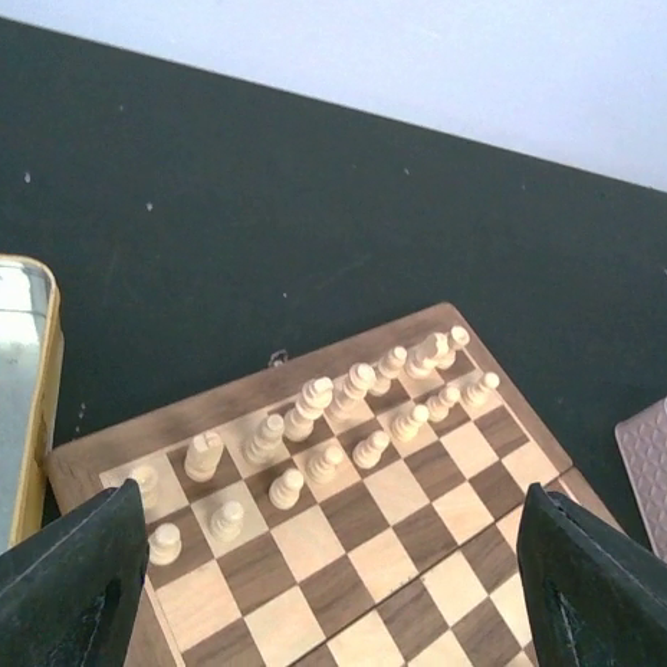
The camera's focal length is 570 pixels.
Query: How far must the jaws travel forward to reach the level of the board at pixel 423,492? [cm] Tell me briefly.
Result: Still 18.2 cm.
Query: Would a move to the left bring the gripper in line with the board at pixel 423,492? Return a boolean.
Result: false
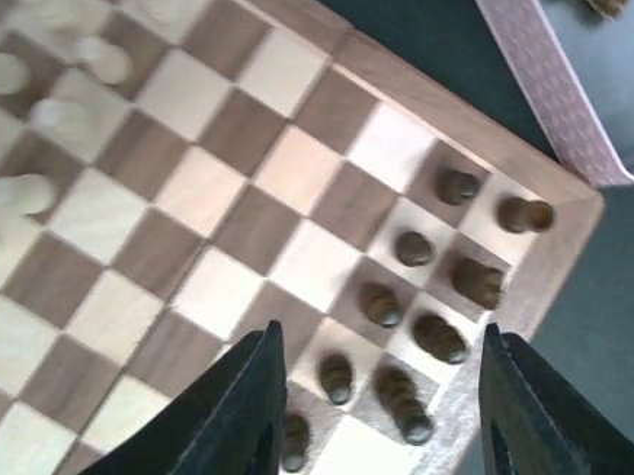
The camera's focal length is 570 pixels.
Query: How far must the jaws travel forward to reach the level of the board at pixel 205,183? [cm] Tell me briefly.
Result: Still 14.0 cm.
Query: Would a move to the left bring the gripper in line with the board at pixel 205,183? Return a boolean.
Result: true
